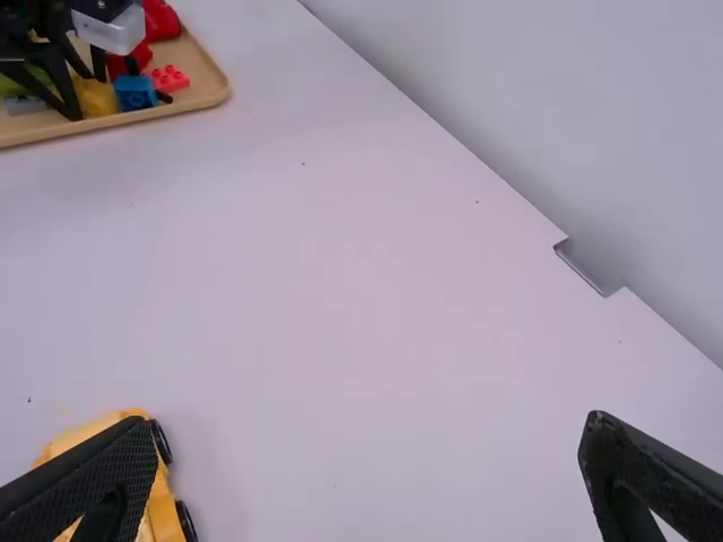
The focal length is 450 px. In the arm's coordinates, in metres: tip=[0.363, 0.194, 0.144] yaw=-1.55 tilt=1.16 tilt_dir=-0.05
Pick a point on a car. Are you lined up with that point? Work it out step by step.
Car: at (166, 522)
Going straight down, the gripper lands: below the image
Gap right in the image ≈ -0.074 m
Gap up in the image ≈ 0.011 m
Image right, in the arm's axes = (cos(yaw), sin(yaw)) = (cos(-1.55), sin(-1.55)) = (0.021, -1.000)
Image up, in the arm's axes = (-sin(yaw), cos(yaw)) = (1.000, 0.021)
Move = gap right * image right + gap up * image up = -0.074 * (0.021, -1.000) + 0.011 * (1.000, 0.021) = (0.009, 0.074) m
Goal = tip + move = (0.363, 0.194) + (0.009, 0.074) = (0.372, 0.268) m
Length of the move = sqrt(0.009^2 + 0.074^2) = 0.075 m
Lined up (within 0.02 m)? 0.075 >= 0.02, so no
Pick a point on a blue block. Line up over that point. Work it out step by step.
Blue block: at (137, 93)
Going straight down, the gripper lands: below the image
Gap right in the image ≈ -0.198 m
Gap up in the image ≈ 0.371 m
Image right, in the arm's axes = (cos(yaw), sin(yaw)) = (cos(-1.55), sin(-1.55)) = (0.021, -1.000)
Image up, in the arm's axes = (-sin(yaw), cos(yaw)) = (1.000, 0.021)
Move = gap right * image right + gap up * image up = -0.198 * (0.021, -1.000) + 0.371 * (1.000, 0.021) = (0.367, 0.206) m
Goal = tip + move = (0.363, 0.194) + (0.367, 0.206) = (0.730, 0.400) m
Length of the move = sqrt(0.367^2 + 0.206^2) = 0.421 m
Lined up before moving (within 0.02 m)? 0.421 >= 0.02, so no
